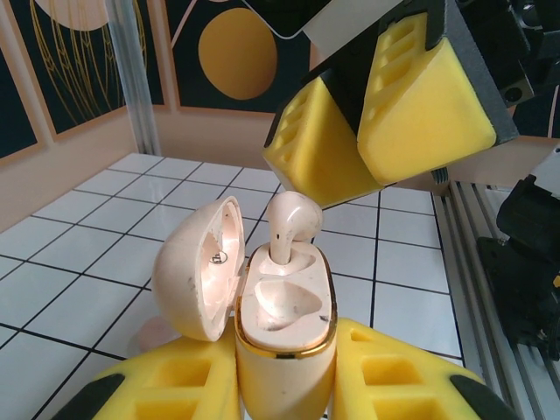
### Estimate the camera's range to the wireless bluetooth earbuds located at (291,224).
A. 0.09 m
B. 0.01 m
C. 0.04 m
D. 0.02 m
A

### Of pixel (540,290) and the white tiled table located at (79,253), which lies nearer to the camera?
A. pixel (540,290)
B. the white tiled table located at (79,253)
A

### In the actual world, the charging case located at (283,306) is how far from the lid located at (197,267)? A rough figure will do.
0.02 m.

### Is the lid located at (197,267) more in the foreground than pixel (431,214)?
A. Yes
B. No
A

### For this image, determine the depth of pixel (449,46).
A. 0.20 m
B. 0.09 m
B

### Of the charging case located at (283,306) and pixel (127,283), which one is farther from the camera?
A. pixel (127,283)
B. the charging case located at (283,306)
A

